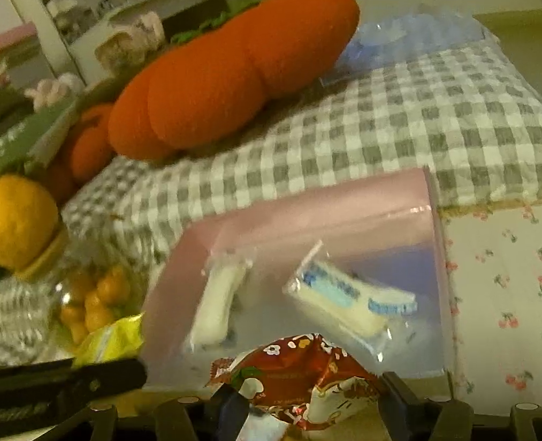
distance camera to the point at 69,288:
40.1 centimetres.
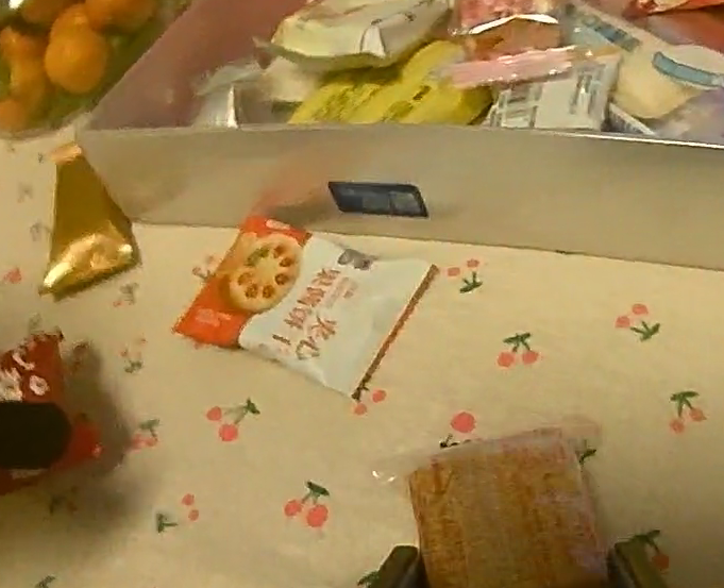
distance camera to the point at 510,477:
13.8 centimetres.
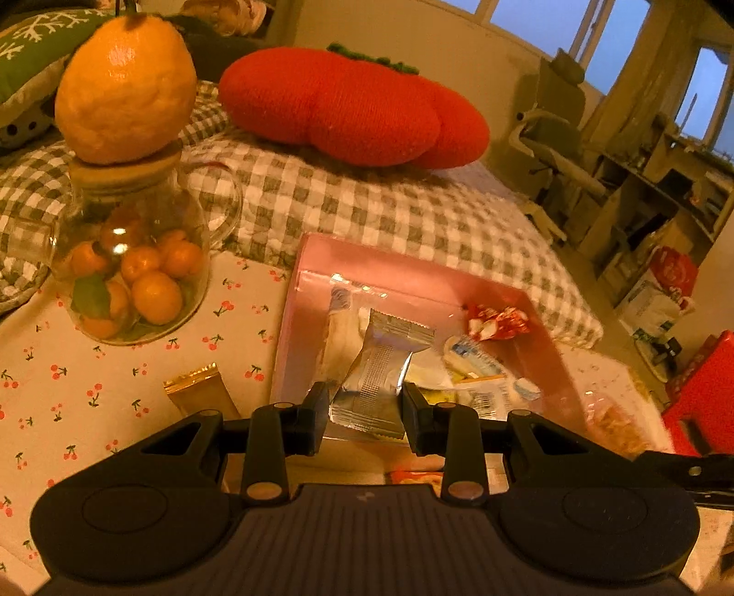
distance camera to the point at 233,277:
29.5 centimetres.
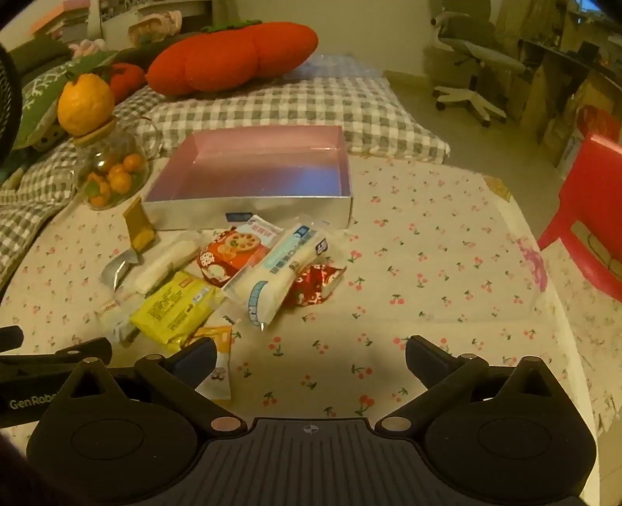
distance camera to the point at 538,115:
150.0 centimetres.
